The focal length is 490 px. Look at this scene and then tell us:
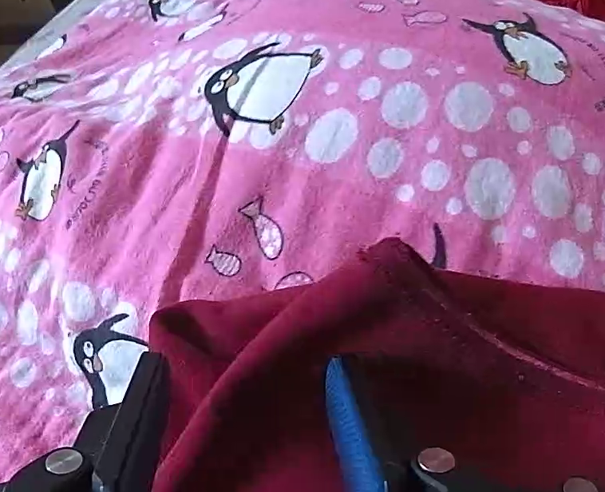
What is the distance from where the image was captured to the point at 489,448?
111 mm

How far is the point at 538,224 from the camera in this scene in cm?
15.9

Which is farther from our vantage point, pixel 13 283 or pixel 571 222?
pixel 13 283

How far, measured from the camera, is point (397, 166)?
17.3cm

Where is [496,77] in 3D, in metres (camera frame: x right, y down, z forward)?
(0.080, -0.067, 0.182)

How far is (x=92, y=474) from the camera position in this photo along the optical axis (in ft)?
0.23

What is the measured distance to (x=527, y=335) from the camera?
0.406 ft

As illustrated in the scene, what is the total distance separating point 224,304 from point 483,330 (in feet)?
0.26

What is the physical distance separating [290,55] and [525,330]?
0.15 metres

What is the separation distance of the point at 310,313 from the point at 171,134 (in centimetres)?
12.5

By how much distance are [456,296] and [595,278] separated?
0.210 feet

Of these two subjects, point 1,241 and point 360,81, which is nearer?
point 360,81

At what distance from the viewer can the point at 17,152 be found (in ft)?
0.77

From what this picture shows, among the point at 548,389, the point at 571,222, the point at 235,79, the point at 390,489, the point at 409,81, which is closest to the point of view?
the point at 390,489

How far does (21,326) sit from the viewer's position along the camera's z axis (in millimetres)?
199

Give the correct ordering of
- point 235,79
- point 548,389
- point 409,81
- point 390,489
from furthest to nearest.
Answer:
point 235,79, point 409,81, point 548,389, point 390,489

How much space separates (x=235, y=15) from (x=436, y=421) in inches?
9.09

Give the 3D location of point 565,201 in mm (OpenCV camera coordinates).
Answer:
(97, -16, 163)

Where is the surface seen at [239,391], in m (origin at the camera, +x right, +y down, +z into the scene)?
(-0.016, 0.037, 0.121)

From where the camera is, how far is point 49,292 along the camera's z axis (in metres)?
0.20

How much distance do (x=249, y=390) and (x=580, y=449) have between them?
0.290 feet

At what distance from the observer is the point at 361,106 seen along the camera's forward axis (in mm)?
184

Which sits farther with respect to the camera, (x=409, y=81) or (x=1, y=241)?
(x=1, y=241)
